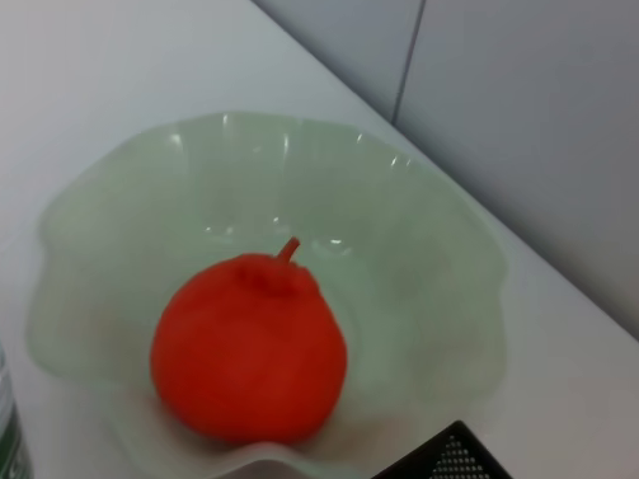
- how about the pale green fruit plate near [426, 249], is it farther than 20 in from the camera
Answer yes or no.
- no
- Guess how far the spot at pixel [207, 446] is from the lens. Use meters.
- 0.321 m
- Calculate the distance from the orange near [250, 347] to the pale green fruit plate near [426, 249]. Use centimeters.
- 12.3 cm
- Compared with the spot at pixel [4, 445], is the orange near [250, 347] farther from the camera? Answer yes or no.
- yes
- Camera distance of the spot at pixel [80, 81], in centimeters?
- 50.9 cm
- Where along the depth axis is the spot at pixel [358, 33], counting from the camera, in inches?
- 20.7 in
